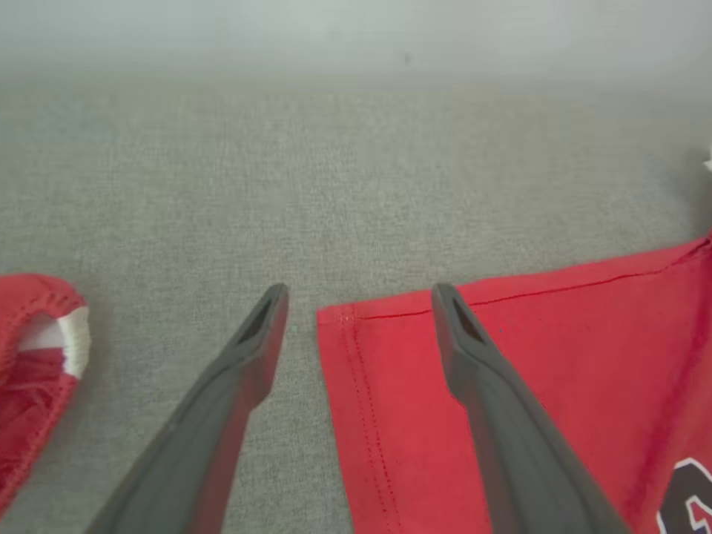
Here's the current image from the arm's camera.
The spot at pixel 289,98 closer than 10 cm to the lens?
No.

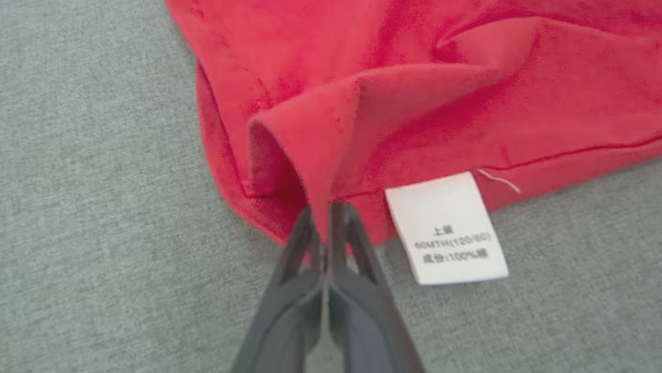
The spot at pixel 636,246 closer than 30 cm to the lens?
Yes.

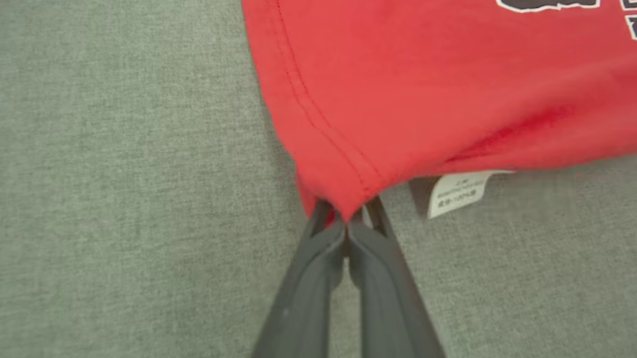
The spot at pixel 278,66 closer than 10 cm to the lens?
No.

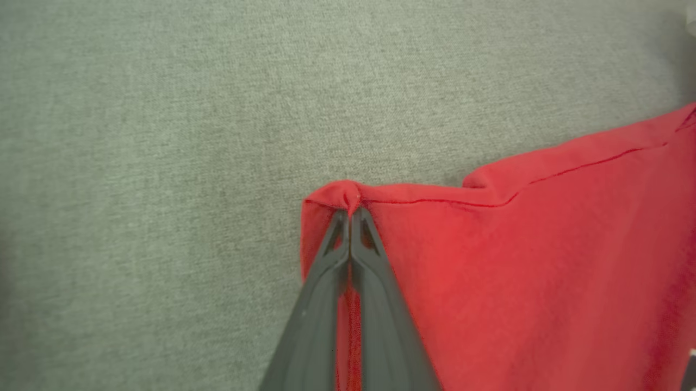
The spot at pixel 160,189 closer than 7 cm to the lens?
No.

